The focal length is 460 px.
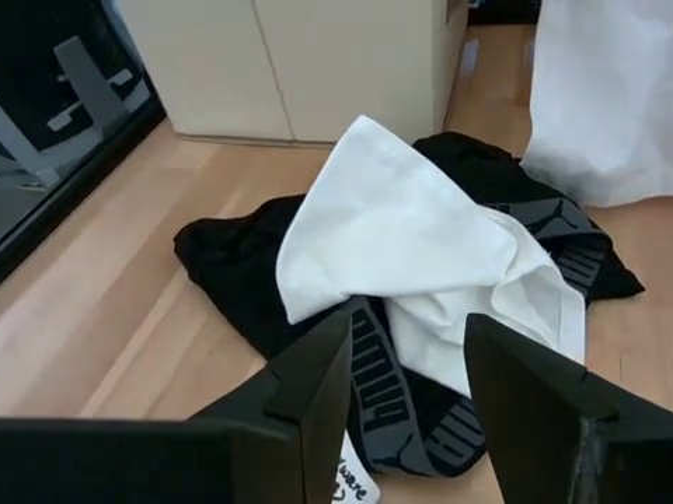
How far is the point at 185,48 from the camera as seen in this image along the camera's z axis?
404mm

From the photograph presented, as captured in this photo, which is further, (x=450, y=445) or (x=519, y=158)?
(x=519, y=158)

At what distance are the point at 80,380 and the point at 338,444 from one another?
277 mm

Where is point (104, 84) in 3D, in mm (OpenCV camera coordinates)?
(-684, -494, 1363)

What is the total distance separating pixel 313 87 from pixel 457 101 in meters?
0.164

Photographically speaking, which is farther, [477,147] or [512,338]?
[477,147]

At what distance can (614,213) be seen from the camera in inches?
13.10

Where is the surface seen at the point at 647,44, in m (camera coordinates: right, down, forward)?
(0.206, -0.138, 0.291)

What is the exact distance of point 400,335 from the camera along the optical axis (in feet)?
0.879

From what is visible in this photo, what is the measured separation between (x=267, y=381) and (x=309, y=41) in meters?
0.348

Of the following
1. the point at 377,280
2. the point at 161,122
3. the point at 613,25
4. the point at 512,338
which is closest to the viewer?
the point at 512,338

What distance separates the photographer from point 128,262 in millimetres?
375

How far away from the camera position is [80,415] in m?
0.285

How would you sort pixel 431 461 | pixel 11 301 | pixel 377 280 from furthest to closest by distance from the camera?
pixel 11 301 → pixel 377 280 → pixel 431 461

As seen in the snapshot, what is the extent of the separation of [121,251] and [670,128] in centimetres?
44.2

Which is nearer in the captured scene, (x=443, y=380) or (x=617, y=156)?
(x=443, y=380)

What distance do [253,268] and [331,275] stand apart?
8.5cm

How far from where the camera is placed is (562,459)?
6.1 cm

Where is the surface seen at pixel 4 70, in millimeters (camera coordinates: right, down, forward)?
(-824, -452, 1157)

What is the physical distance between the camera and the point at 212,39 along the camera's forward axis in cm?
38.9

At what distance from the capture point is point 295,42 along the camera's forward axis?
0.368 m

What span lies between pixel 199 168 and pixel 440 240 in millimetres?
291

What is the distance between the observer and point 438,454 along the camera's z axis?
22.7 centimetres
